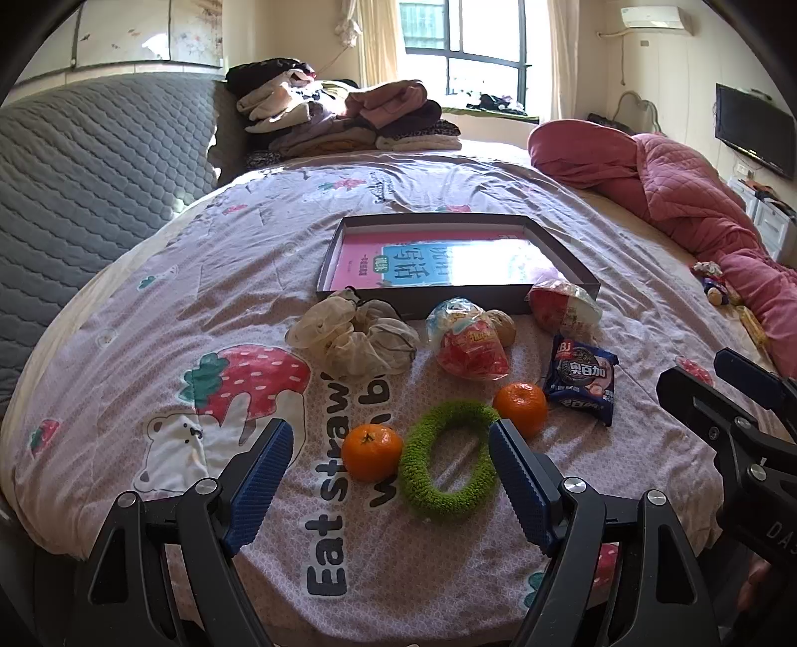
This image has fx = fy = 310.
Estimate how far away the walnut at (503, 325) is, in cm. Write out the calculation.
Actual span ≈ 3.2 cm
Opposite edges: (495, 309), (513, 343)
Apparent span = √((513 - 495)² + (343 - 309)²) = 38 px
Distance = focal length × actual span / apparent span = 310 × 3.2 / 38 = 26.1 cm
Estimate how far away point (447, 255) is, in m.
0.387
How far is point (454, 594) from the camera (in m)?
0.122
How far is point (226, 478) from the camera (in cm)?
7.3
